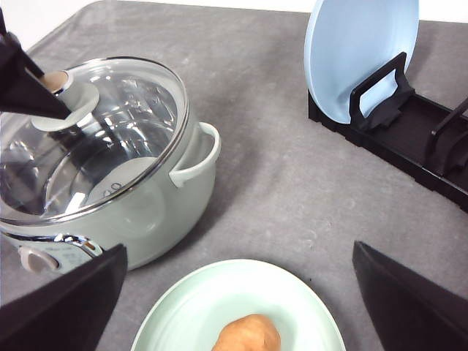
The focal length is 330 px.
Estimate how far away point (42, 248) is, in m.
0.311
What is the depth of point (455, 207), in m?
0.375
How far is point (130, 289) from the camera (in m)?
0.382
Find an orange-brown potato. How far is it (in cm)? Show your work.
Location: (252, 333)
Edges: (221, 332), (277, 332)
Apparent size = 277 − 221 = 56 px
Real size ≈ 4.9 cm
Distance from the camera = focal length × real size / apparent size = 330 × 4.9 / 56 = 28.9 cm
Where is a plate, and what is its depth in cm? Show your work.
Location: (224, 292)
Edges: (154, 305), (324, 305)
Apparent size = 324 − 154 = 170 px
Real size ≈ 16.8 cm
Distance from the camera = focal length × real size / apparent size = 330 × 16.8 / 170 = 32.6 cm
